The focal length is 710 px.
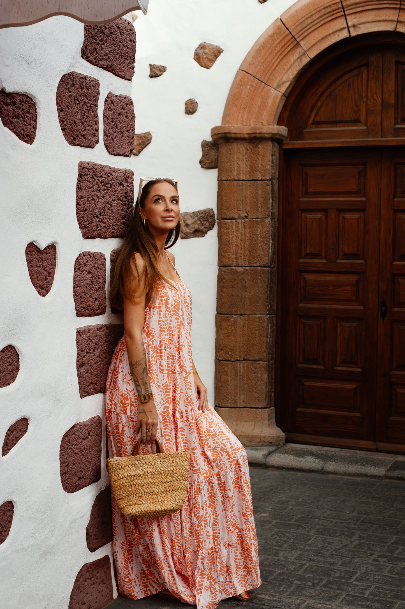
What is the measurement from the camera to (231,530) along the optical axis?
116 inches

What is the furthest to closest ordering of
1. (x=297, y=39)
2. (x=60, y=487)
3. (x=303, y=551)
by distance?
(x=297, y=39)
(x=303, y=551)
(x=60, y=487)

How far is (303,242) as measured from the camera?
539cm

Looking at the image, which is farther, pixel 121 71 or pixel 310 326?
pixel 310 326

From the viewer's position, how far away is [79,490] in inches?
105

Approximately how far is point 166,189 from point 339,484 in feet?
8.64

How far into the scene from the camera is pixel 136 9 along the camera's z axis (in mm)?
2033

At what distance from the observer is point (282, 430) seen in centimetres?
550

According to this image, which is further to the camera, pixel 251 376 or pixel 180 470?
pixel 251 376

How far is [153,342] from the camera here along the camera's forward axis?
2.87 meters

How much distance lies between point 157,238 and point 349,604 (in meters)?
1.72

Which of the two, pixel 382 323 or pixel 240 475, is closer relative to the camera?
pixel 240 475

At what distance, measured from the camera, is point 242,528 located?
2.97 m

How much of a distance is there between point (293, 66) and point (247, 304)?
1744mm

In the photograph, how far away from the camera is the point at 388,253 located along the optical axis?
5.16 metres

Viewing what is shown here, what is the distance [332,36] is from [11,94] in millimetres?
3397

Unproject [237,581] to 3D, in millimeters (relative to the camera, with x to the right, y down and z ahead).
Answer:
(148, 1161, 2986)

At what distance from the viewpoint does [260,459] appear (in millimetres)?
5051

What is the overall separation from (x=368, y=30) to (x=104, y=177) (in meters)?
2.99

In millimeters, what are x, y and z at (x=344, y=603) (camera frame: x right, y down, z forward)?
(596, 1249, 2977)

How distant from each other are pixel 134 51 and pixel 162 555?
203 centimetres

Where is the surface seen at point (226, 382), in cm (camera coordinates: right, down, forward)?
(18, 58, 534)

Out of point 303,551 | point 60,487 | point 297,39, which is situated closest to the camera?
point 60,487
